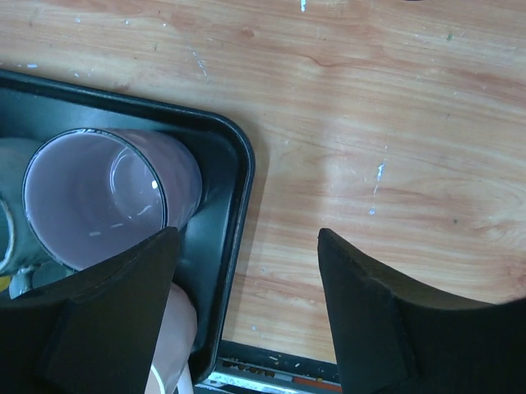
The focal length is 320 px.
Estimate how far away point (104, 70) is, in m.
0.250
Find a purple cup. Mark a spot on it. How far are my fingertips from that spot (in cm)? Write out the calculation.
Where the fingertips would meet: at (246, 236), depth ≈ 14.9 cm
Purple cup: at (103, 189), depth ≈ 24.7 cm
Ahead = object depth − fingertip depth = 24.7 − 14.9 = 9.8 cm
Right of the fingertips ≈ -11.6 cm
Down from the fingertips ≈ -2.4 cm
Total distance = √(ahead² + right² + down²) = √(9.8² + (-11.6)² + (-2.4)²) = 15.4 cm
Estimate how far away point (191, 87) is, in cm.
24.6
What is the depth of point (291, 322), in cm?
28.2
